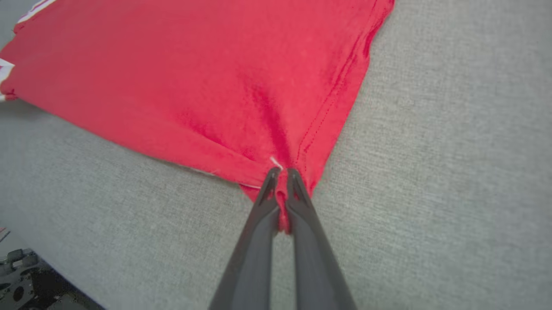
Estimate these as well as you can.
Question: Point [478, 13] — depth? Roughly is fine. Answer in a sentence.
Answer: It's roughly 16 cm from the lens.

Question: Is it point [88, 34] or point [127, 267] that's closer to the camera? Tell me briefly.
Answer: Should be point [127, 267].

Question: Looking at this photo, is point [258, 58] or point [362, 173] farther from where the picture was taken? Answer in a sentence.
Answer: Point [258, 58] sits farther back.

